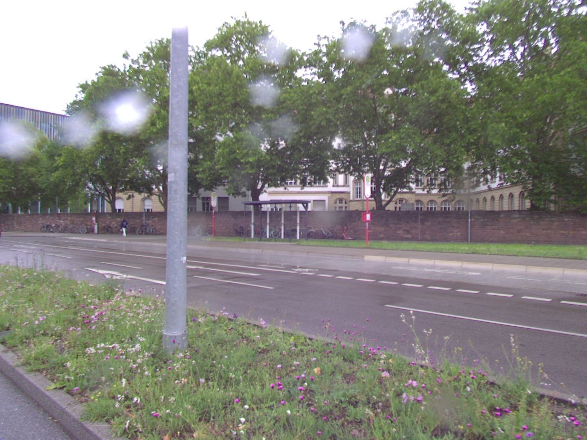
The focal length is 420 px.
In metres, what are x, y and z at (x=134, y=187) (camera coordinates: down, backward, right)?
(-3.15, -41.65, -15.70)

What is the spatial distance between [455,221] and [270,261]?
60.1 feet

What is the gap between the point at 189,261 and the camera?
18.3 meters

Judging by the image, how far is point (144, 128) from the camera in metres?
32.9

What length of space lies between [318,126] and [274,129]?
4.94 meters

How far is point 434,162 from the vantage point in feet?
82.9

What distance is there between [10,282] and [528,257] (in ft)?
52.2

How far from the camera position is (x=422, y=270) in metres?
14.1

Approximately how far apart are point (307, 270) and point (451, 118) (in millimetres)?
15902

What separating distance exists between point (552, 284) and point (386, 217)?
21.6 m

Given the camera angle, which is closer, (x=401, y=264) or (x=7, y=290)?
(x=7, y=290)

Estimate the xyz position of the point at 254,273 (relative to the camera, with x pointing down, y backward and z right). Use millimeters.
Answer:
(1601, -13081, -1195)

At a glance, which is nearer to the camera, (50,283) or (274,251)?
(50,283)

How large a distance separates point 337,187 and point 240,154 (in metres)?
37.7

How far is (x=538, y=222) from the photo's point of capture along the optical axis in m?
29.4

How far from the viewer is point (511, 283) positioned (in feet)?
36.7

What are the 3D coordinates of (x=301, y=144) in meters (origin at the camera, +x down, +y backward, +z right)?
(-4.94, -28.10, 0.53)

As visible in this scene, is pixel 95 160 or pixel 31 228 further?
pixel 31 228

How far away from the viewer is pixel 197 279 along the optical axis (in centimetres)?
1117

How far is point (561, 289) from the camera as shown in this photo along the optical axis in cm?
1014

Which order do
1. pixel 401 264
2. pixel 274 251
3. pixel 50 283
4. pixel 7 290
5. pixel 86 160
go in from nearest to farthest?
pixel 7 290 < pixel 50 283 < pixel 401 264 < pixel 274 251 < pixel 86 160

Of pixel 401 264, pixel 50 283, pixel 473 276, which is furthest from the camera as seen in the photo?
pixel 401 264

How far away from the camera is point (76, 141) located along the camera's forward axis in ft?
129
